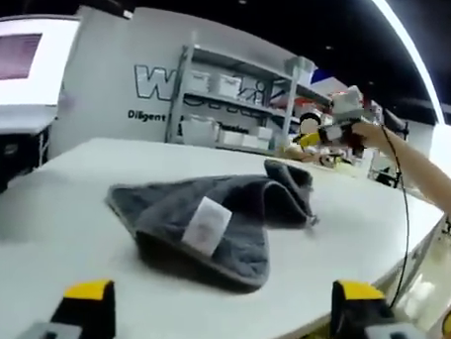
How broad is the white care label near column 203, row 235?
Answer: about 1.2 inches
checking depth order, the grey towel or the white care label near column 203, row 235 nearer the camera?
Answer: the white care label
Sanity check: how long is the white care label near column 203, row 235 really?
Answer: about 1.8 inches
